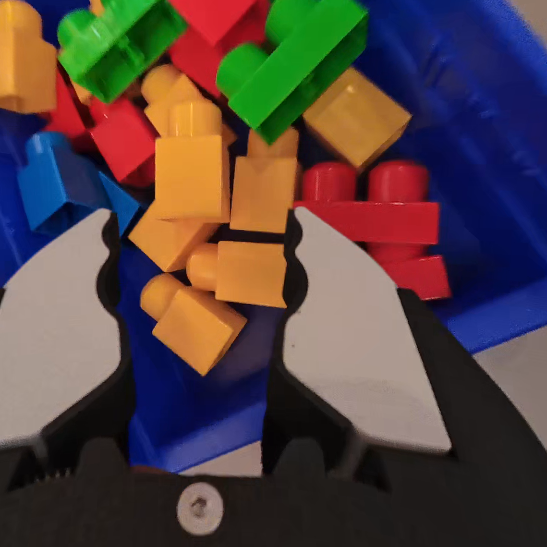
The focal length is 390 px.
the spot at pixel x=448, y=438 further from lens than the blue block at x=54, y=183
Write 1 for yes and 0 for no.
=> 0
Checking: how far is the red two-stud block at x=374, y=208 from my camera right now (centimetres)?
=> 18.7 cm or so.
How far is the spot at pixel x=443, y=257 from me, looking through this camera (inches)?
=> I'd say 8.5 in.
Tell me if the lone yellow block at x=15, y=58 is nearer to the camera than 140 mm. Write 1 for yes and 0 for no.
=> 0
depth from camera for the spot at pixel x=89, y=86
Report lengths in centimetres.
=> It's roughly 18.4 cm from the lens.
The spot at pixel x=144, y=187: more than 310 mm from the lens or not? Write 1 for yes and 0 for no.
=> 0
